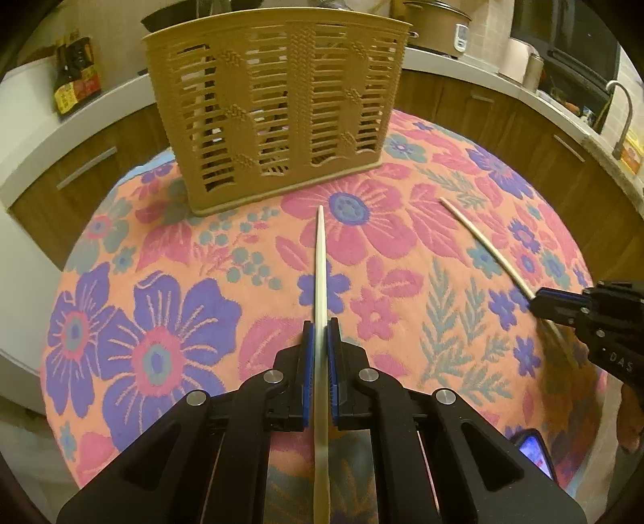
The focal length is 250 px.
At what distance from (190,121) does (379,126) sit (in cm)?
15.4

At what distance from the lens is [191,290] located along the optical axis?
142 mm

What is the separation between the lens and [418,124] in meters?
0.304

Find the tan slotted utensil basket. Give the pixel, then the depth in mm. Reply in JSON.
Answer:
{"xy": [274, 109], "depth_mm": 136}

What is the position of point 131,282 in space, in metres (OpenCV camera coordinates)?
(-0.140, 0.011, 0.142)

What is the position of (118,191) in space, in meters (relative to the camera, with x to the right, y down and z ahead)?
(-0.230, -0.086, 0.199)

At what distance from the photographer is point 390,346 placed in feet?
0.424

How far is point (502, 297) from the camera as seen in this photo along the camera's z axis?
0.487 feet

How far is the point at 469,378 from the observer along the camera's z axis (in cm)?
11.7

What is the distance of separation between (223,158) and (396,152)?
0.185 metres

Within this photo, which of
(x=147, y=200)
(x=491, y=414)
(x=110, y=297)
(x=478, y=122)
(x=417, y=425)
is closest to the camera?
(x=417, y=425)

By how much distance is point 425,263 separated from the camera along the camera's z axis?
0.162 metres

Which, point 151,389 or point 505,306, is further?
point 505,306

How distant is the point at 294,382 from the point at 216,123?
0.495 feet

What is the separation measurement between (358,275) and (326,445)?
0.101 m

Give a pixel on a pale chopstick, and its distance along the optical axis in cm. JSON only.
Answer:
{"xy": [321, 258], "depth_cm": 15.6}

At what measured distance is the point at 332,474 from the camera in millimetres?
90

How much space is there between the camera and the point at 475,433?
48mm
